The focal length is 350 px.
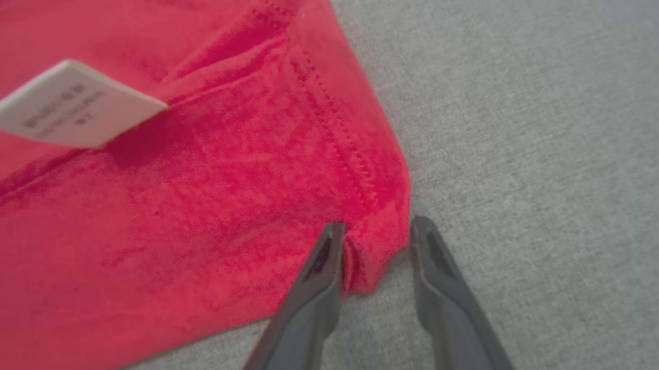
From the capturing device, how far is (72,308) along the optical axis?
112 mm

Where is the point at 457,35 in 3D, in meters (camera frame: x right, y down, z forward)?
(0.043, -0.051, 0.116)

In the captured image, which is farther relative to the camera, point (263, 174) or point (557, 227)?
point (263, 174)

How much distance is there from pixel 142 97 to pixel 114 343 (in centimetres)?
7.3

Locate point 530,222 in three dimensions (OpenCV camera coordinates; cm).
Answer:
(5.5, 1.0, 9.0)

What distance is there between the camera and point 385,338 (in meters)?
0.092

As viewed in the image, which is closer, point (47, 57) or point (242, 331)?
point (242, 331)

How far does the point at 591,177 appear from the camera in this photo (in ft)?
0.294

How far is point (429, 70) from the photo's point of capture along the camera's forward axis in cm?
11.3

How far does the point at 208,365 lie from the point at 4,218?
9.0cm

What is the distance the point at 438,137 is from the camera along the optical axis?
0.104 meters

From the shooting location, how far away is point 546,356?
0.081 meters

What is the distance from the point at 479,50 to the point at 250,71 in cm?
7.7

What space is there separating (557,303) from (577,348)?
1.2 cm

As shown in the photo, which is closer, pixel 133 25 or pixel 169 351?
pixel 169 351

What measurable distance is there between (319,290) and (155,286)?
0.061m

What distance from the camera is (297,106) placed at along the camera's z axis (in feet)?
0.373

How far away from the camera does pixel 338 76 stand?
11.4cm

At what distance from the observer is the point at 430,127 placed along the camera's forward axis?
106mm

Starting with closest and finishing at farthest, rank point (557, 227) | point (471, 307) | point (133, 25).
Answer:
point (471, 307) < point (557, 227) < point (133, 25)

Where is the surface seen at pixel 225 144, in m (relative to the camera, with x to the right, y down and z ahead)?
(-0.033, -0.013, 0.117)

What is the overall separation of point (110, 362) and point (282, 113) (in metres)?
0.089

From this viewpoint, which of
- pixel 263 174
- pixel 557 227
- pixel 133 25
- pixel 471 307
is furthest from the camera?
pixel 133 25
